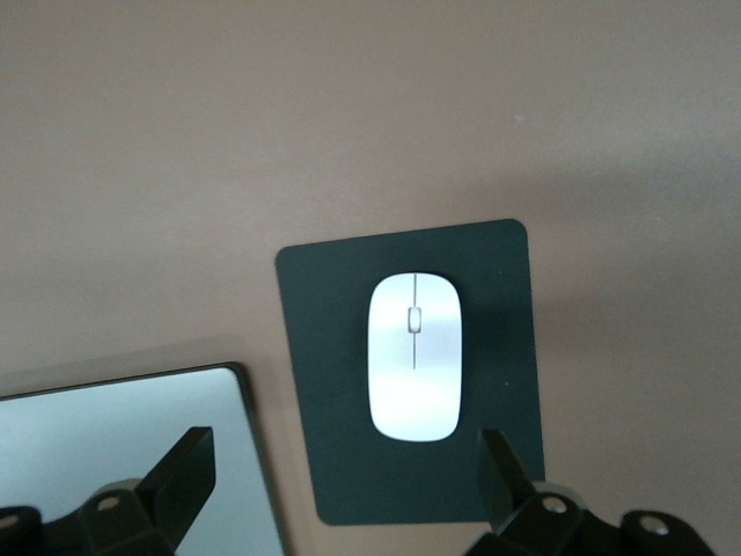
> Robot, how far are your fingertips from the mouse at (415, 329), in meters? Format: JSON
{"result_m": 0.129}
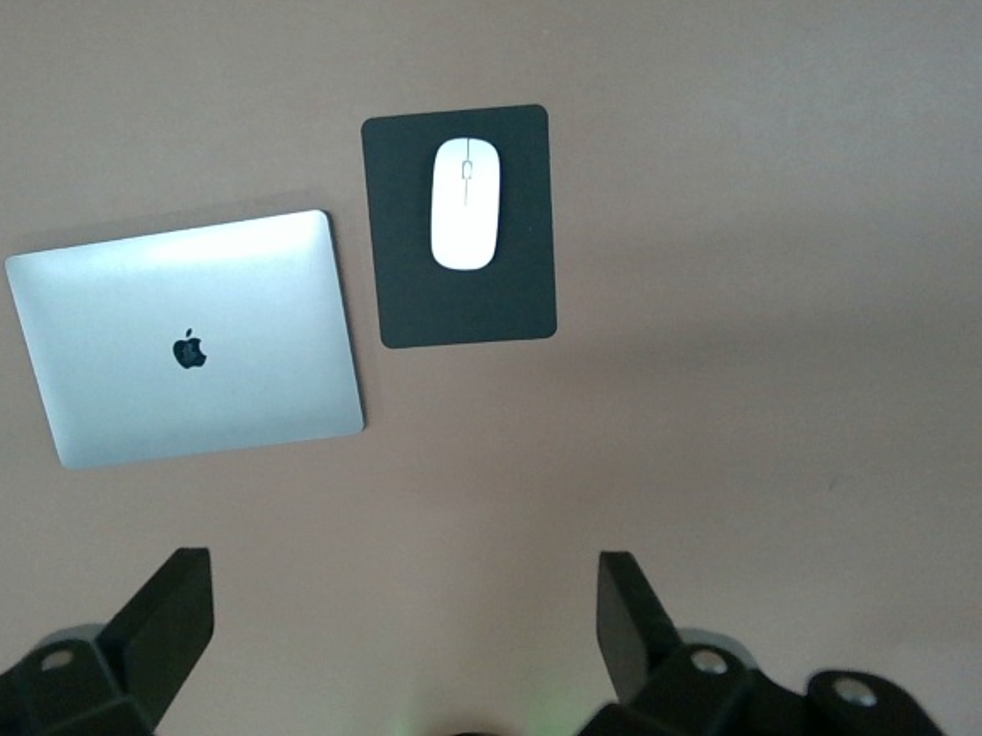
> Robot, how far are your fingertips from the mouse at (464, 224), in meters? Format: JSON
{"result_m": 0.447}
